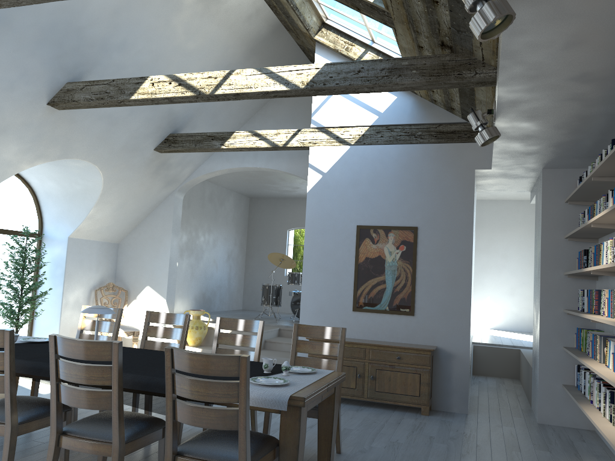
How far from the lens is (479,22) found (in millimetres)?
2466

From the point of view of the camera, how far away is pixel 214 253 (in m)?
12.4

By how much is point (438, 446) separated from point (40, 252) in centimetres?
575

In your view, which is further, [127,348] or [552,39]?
[127,348]

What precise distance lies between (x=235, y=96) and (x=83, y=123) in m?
2.29

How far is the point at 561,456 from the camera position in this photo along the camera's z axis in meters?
4.59

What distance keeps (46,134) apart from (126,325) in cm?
345

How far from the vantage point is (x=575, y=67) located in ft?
10.7

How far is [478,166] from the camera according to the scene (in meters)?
6.18

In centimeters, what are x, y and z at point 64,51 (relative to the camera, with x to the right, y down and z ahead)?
(-243, -180, 534)

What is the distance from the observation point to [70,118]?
6.11 metres

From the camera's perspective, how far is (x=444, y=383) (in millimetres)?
6046

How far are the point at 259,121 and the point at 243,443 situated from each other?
656 centimetres

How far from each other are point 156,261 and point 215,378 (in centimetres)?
586

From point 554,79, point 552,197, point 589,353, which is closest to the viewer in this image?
point 554,79

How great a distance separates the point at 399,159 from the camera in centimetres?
647

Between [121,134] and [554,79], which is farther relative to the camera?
[121,134]

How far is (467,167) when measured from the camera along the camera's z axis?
621 centimetres

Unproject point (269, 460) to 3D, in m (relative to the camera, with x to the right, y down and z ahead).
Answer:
(-0.21, 1.26, 2.93)

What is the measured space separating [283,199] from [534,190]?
25.9 feet

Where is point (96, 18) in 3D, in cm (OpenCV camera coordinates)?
(-208, -210, 527)

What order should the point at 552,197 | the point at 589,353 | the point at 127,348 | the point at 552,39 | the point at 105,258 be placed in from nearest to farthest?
1. the point at 552,39
2. the point at 127,348
3. the point at 589,353
4. the point at 552,197
5. the point at 105,258

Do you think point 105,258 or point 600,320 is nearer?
point 600,320
